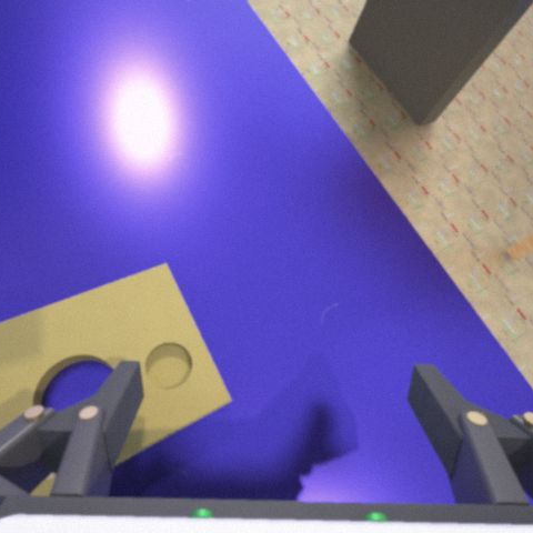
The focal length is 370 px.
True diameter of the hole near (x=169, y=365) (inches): 0.7
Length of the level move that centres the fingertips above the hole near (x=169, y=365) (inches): 1.5
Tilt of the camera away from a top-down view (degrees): 30
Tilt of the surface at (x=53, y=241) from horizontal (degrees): 0
